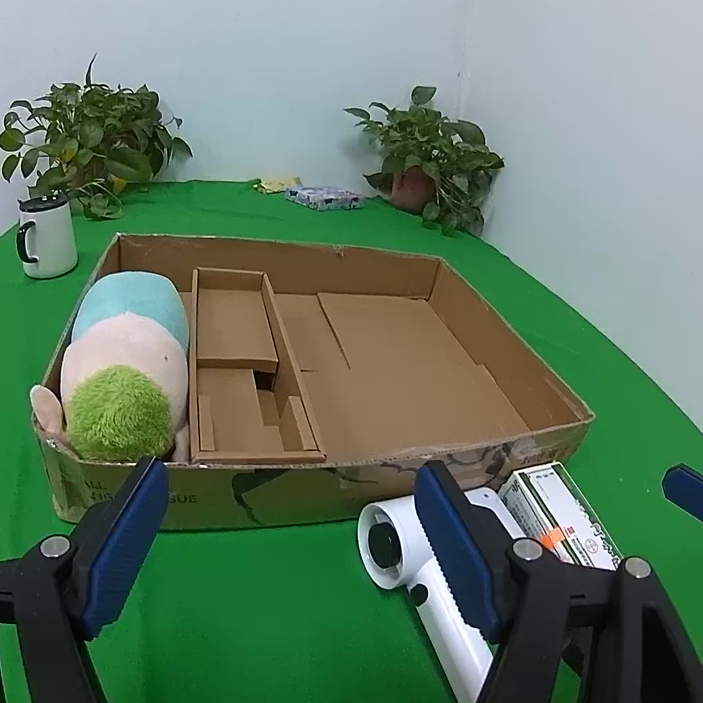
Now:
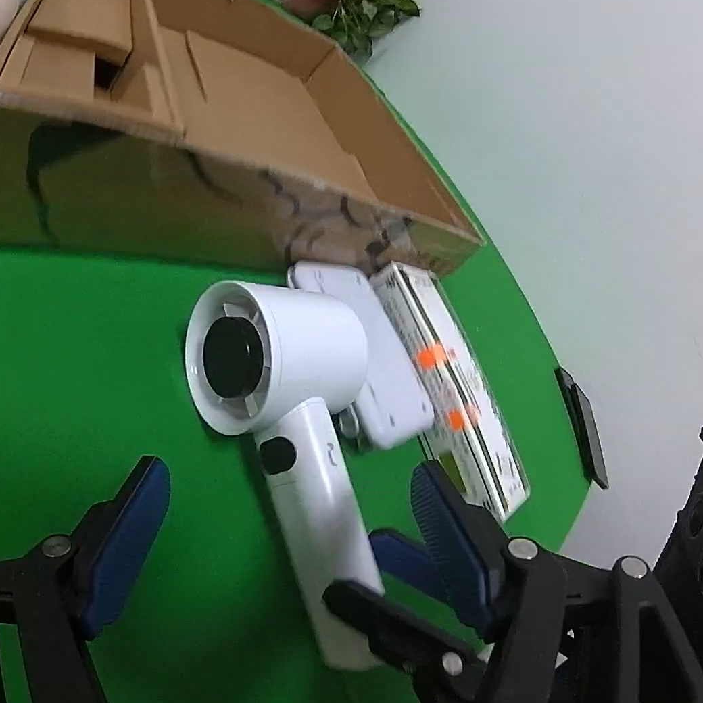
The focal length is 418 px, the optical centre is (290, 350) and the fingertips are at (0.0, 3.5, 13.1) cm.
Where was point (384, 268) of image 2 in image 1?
[508, 477]
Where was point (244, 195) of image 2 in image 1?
[376, 478]
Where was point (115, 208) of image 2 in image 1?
[295, 503]
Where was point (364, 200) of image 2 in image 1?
[467, 448]
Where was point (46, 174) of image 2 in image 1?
[246, 494]
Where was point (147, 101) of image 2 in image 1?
[297, 435]
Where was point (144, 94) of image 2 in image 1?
[295, 421]
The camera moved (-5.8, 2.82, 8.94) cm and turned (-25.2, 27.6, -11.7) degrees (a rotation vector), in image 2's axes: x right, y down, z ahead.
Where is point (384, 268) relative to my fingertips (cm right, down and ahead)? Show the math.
Same point in image 1: (508, 477)
Lens distortion: too large to triangulate
Estimated depth ≈ 27.8 cm
Right of the camera ≈ 6.5 cm
Down from the camera ≈ -5.6 cm
Offset = (right, down, depth) - fingertips = (6.5, -5.6, 27.8) - (0.0, 3.5, 13.1) = (6.5, -9.1, 14.7) cm
Between the fingers? no
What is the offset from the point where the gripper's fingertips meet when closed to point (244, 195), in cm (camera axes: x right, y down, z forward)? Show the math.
Same point in image 1: (376, 478)
Lens distortion: too large to triangulate
Estimated depth ≈ 16.9 cm
Right of the camera ≈ -2.0 cm
Down from the camera ≈ -6.6 cm
Offset = (right, down, depth) - fingertips = (-2.0, -6.6, 16.9) - (0.0, 3.5, 13.1) = (-2.0, -10.1, 3.8) cm
Between the fingers? no
